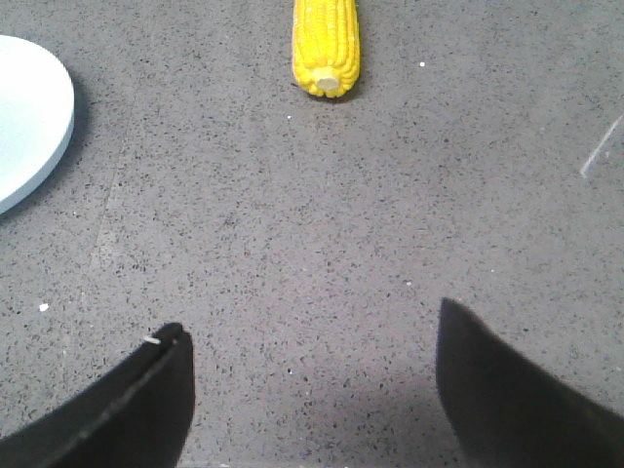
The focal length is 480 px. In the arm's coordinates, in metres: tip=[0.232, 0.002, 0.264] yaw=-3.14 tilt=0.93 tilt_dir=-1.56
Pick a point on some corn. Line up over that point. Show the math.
Corn: at (326, 34)
Spot straight below the gripper: (327, 450)
Error right in the image ≈ 0.007 m
Error up in the image ≈ 0.268 m
Image right, in the arm's axes = (cos(yaw), sin(yaw)) = (cos(-3.14), sin(-3.14)) = (-1.000, -0.002)
Image up, in the arm's axes = (-sin(yaw), cos(yaw)) = (0.002, -1.000)
Move = error right · image right + error up · image up = 0.007 · (-1.000, -0.002) + 0.268 · (0.002, -1.000) = (-0.006, -0.268) m
Goal = tip + move = (0.232, 0.002) + (-0.006, -0.268) = (0.226, -0.266) m
Distance to move = √((-0.006)² + (-0.268)²) = 0.268 m
Lined up before the move (within 0.02 m)? 0.268 ≥ 0.02, so no
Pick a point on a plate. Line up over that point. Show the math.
Plate: at (35, 82)
Spot straight below the gripper: (327, 450)
Error right in the image ≈ -0.217 m
Error up in the image ≈ 0.258 m
Image right, in the arm's axes = (cos(yaw), sin(yaw)) = (cos(-3.14), sin(-3.14)) = (-1.000, -0.002)
Image up, in the arm's axes = (-sin(yaw), cos(yaw)) = (0.002, -1.000)
Move = error right · image right + error up · image up = -0.217 · (-1.000, -0.002) + 0.258 · (0.002, -1.000) = (0.218, -0.258) m
Goal = tip + move = (0.232, 0.002) + (0.218, -0.258) = (0.450, -0.256) m
Distance to move = √(0.218² + (-0.258)²) = 0.338 m
Lined up before the move (within 0.02 m)? 0.338 ≥ 0.02, so no
